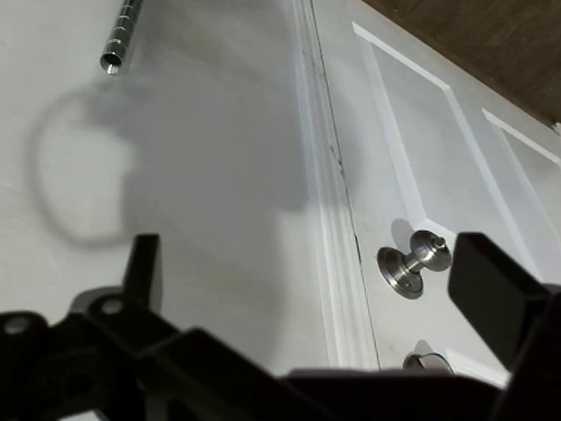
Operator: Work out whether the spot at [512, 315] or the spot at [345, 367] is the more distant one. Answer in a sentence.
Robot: Between the spot at [512, 315] and the spot at [345, 367], the one lying at greater depth is the spot at [345, 367].
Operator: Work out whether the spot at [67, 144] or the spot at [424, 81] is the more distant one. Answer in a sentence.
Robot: Between the spot at [67, 144] and the spot at [424, 81], the one lying at greater depth is the spot at [424, 81].
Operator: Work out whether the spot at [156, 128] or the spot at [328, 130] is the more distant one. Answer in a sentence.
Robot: Between the spot at [156, 128] and the spot at [328, 130], the one lying at greater depth is the spot at [328, 130].
